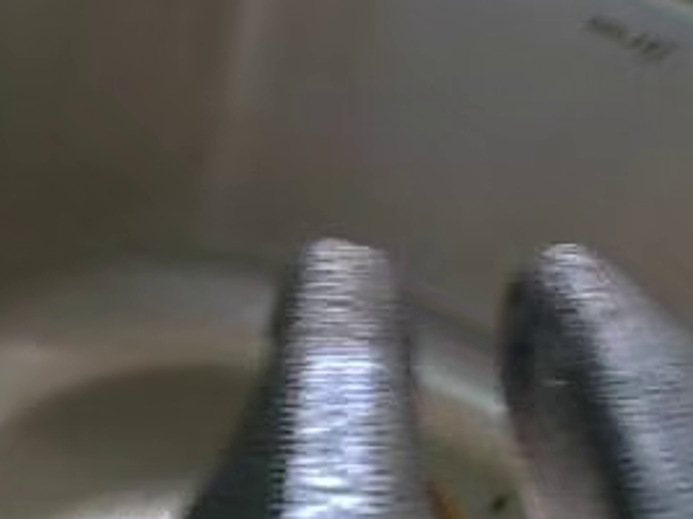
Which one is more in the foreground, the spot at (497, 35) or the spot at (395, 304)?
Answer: the spot at (395, 304)
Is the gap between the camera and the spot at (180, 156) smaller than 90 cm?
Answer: yes
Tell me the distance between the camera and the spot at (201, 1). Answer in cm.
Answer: 37.0 cm
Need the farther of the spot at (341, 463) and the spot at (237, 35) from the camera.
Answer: the spot at (237, 35)
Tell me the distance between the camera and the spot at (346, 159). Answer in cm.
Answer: 41.1 cm
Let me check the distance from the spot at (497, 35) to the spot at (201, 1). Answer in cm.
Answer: 10.6 cm
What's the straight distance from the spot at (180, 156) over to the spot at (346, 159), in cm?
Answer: 6.4 cm
